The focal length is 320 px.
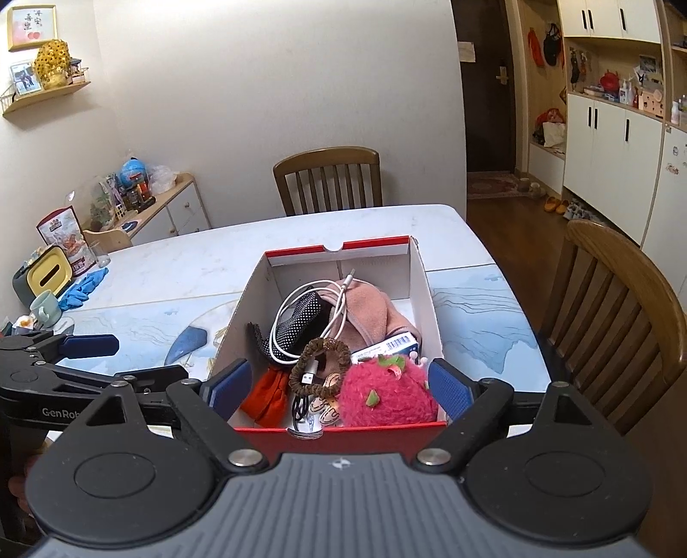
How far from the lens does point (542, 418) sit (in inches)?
2.62

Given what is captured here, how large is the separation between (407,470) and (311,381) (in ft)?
0.99

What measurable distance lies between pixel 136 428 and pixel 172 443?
1.3 centimetres

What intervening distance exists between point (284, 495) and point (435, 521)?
0.03 m

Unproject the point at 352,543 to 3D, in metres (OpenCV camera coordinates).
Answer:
(0.000, 0.036, 0.036)

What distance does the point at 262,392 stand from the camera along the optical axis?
35.1 cm

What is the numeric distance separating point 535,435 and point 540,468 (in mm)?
13

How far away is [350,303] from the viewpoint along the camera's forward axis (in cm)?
40.2

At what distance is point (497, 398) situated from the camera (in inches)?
3.31

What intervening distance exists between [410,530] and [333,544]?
1.2 cm

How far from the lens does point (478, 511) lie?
40 millimetres

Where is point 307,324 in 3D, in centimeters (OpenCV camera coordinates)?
(-5.9, 3.1, 40.5)

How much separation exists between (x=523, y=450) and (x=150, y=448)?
0.08 metres

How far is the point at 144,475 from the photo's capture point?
42mm

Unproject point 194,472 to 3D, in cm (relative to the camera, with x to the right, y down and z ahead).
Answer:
(-3.0, 3.2, 4.7)

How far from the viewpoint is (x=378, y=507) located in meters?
0.04

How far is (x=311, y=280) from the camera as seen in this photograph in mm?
484

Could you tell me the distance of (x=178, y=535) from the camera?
32 mm
